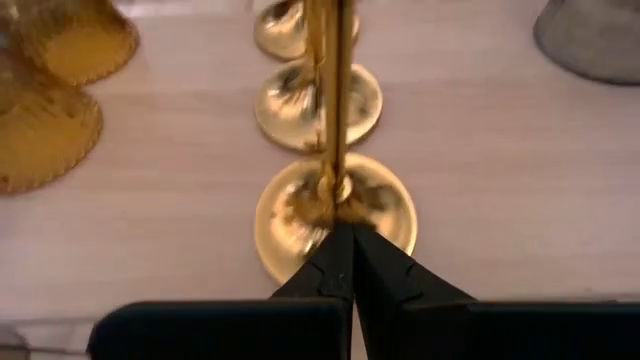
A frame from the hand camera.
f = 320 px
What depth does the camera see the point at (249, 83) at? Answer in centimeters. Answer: approx. 18.6 cm
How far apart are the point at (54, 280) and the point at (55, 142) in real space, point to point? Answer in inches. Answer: approx. 2.5 in
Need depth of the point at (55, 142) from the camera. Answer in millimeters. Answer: approx. 151 mm
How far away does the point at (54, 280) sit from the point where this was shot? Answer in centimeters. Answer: approx. 13.0 cm
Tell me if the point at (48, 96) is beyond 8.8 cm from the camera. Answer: yes
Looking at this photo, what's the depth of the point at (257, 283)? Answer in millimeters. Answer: approx. 128 mm
